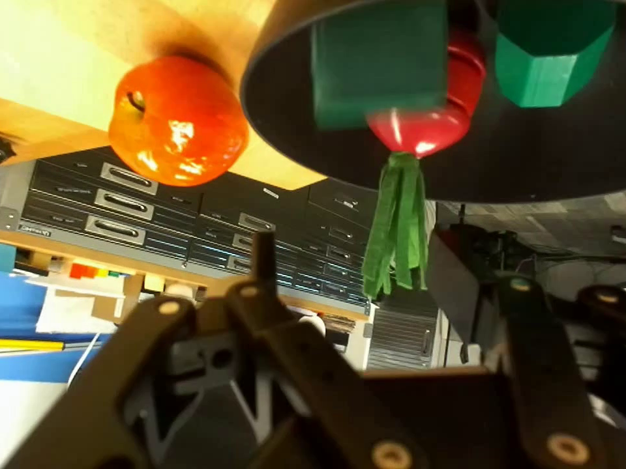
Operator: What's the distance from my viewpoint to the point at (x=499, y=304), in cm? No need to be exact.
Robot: 13 centimeters
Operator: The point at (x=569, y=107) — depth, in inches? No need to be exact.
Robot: 9 inches
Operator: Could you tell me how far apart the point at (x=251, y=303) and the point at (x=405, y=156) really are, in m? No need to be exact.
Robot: 0.13 meters
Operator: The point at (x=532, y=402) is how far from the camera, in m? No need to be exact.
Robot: 0.08 meters
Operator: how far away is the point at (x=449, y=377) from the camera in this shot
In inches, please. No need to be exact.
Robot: 4 inches
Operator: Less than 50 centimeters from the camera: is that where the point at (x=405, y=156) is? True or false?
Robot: true
